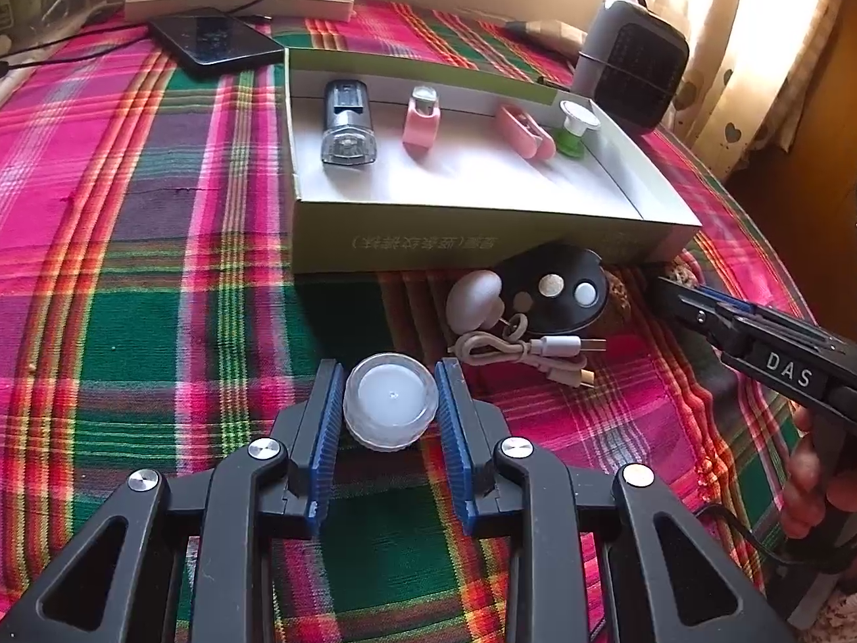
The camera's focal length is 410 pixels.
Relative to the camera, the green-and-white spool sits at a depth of twenty-six centimetres.
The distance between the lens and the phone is twenty-six centimetres.
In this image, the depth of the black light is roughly nineteen centimetres.
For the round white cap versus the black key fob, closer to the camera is the round white cap.
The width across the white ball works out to two centimetres.
